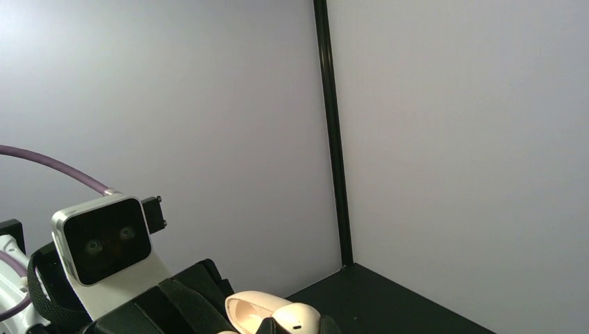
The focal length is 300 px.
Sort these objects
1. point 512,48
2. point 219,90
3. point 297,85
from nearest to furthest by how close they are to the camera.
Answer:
point 512,48, point 219,90, point 297,85

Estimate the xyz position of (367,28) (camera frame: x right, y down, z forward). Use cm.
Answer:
(19.4, -35.7, 76.5)

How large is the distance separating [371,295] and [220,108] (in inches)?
25.88

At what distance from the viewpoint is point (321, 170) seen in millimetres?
958

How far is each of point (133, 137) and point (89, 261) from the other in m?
0.588

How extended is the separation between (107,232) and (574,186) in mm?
651

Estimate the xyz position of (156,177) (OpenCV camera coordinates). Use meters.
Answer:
(-0.320, 0.023, 0.713)

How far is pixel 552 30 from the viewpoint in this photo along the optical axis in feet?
1.532

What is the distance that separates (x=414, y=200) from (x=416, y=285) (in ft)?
0.804

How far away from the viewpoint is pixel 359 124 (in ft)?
2.831

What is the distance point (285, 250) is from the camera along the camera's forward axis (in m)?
0.912

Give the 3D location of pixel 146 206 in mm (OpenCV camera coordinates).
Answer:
(-94, 25, 194)

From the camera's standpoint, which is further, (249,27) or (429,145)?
(249,27)

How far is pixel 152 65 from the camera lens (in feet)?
2.245

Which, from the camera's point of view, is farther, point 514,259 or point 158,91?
point 158,91

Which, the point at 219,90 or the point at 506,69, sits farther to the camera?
the point at 219,90

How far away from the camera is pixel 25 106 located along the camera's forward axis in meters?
0.580

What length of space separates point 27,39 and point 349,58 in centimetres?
72.3

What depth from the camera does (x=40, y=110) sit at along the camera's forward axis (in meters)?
0.592

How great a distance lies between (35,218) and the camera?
1.983 feet

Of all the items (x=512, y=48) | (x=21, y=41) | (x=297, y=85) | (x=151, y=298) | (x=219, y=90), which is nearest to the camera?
(x=151, y=298)

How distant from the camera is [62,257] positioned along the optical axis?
0.163m

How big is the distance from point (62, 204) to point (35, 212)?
4.6cm
